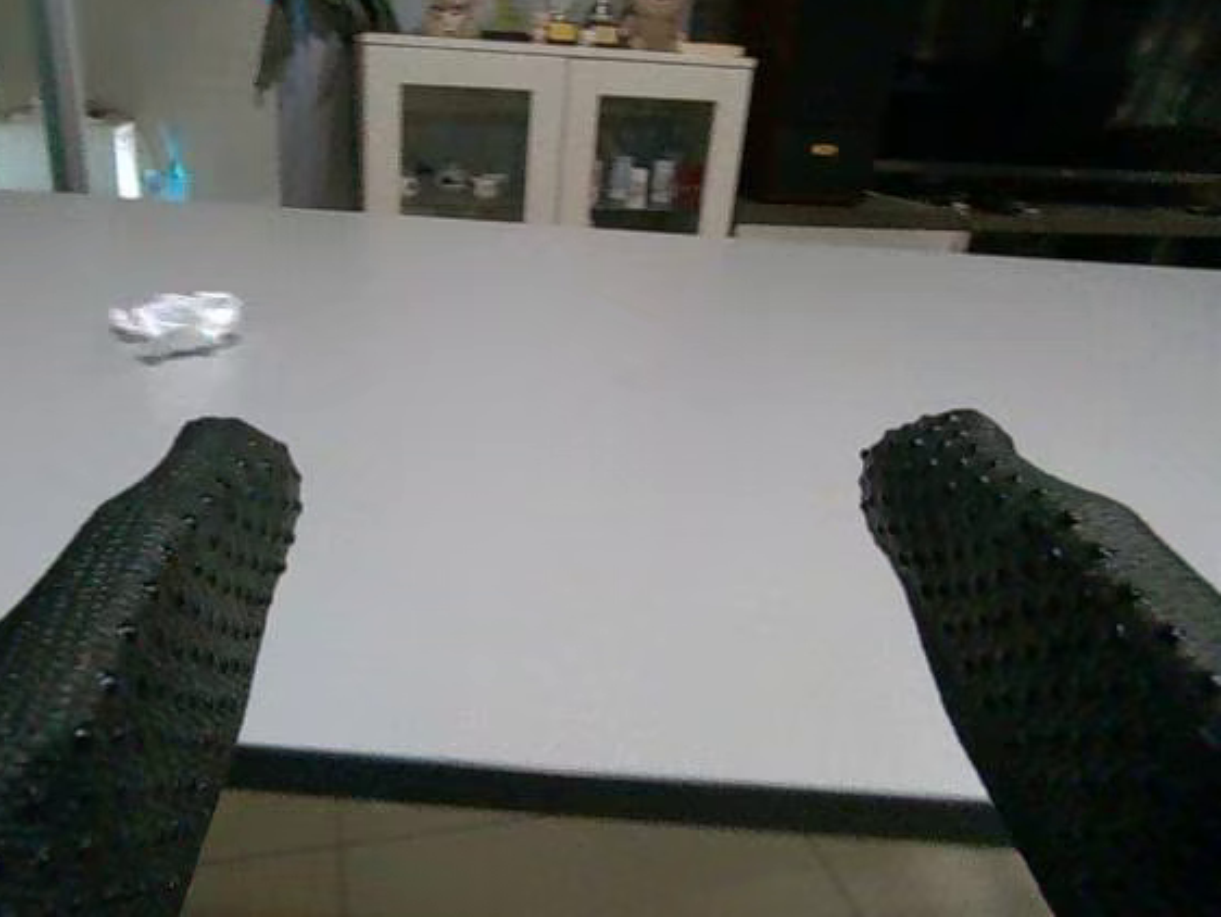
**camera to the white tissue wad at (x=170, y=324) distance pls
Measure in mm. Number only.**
459

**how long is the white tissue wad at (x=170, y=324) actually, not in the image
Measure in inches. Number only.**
2.6

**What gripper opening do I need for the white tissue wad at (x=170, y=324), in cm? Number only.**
3.3

